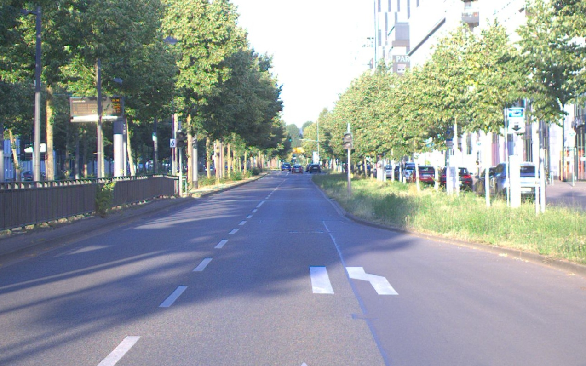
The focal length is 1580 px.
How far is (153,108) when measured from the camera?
189 feet

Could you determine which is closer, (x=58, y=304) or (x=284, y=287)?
(x=58, y=304)

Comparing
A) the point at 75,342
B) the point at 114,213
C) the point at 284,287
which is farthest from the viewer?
the point at 114,213

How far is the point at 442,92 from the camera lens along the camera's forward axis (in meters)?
57.0

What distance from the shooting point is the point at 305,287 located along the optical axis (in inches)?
818

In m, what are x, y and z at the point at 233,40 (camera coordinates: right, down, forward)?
(-2.83, -6.72, 74.58)

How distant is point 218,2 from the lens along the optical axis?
247 feet

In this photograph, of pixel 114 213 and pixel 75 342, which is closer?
pixel 75 342

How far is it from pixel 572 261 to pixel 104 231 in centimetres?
1337

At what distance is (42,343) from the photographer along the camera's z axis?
1388cm

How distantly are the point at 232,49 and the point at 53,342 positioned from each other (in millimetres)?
61530

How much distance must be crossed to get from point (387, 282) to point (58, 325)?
24.1 feet

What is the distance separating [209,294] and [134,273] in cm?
383

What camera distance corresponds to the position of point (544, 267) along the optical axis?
2494 centimetres

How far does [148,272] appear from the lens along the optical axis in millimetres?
23143

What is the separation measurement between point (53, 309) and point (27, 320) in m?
1.09

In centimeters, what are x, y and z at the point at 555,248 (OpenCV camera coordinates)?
(437, 107, 2623)

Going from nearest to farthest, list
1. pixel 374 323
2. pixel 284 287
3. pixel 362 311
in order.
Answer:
pixel 374 323 < pixel 362 311 < pixel 284 287

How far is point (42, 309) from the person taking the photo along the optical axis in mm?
17066

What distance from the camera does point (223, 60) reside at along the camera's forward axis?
74891 millimetres

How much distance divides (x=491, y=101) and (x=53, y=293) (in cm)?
3082

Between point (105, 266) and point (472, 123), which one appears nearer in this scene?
point (105, 266)

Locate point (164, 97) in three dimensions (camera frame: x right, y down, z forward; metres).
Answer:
(-4.67, -3.08, 57.34)
